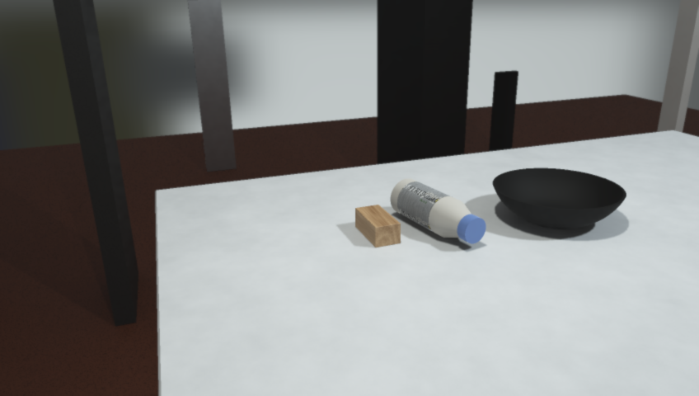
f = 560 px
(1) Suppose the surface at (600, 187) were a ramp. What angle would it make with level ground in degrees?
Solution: ~59 degrees
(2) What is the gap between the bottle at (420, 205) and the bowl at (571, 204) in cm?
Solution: ~5 cm
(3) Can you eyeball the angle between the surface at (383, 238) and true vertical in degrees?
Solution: ~0 degrees
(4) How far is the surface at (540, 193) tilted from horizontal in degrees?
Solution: ~40 degrees
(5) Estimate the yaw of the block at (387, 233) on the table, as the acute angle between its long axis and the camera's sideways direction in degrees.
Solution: ~70 degrees
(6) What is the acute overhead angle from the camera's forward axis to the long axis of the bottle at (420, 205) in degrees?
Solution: ~30 degrees
